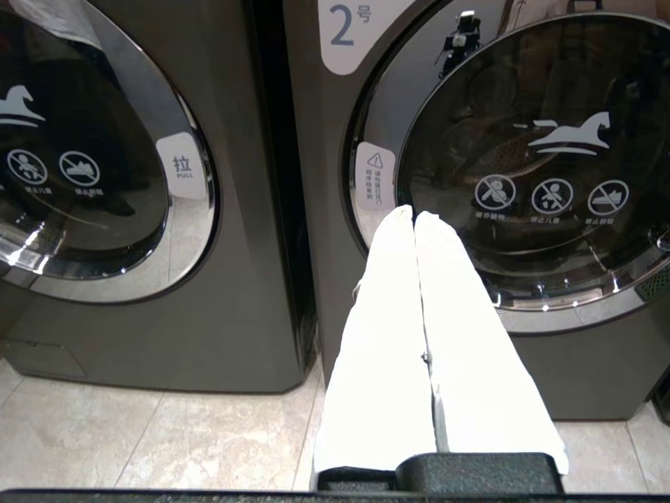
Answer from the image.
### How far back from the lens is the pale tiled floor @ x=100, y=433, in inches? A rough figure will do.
Maybe 39 inches.

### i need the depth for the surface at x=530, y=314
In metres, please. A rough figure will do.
Maybe 0.70 metres.

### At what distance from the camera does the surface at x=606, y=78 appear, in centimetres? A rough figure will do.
The depth is 49 centimetres.

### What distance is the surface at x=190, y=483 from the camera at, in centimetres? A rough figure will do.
The camera is 88 centimetres from the surface at x=190, y=483.

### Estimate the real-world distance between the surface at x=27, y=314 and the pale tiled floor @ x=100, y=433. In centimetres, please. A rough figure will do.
28 centimetres

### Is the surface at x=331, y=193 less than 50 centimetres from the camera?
nope

